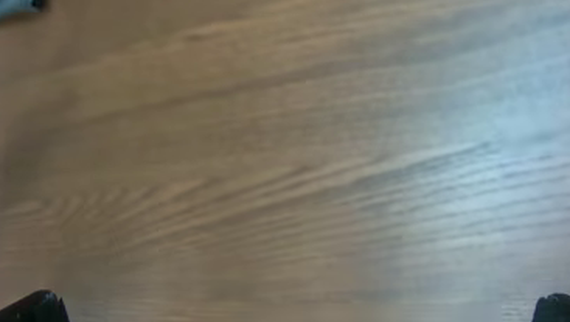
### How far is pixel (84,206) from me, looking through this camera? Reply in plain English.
From the viewpoint of this photo, pixel (84,206) is 59.9 centimeters away.

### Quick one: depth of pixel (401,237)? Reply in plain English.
Relative to the camera, pixel (401,237) sits at a depth of 41.3 centimeters.

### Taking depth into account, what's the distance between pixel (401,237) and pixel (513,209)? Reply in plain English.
The vector from pixel (401,237) to pixel (513,209) has a length of 8.9 centimeters.

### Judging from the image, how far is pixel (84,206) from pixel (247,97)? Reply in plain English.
The direct distance between pixel (84,206) and pixel (247,97) works out to 25.0 centimeters.

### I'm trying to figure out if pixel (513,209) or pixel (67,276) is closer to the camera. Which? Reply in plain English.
Looking at pixel (513,209) and pixel (67,276), the camera sits closer to pixel (513,209).

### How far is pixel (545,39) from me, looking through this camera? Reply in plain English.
The distance from the camera to pixel (545,39) is 36.9 centimeters.

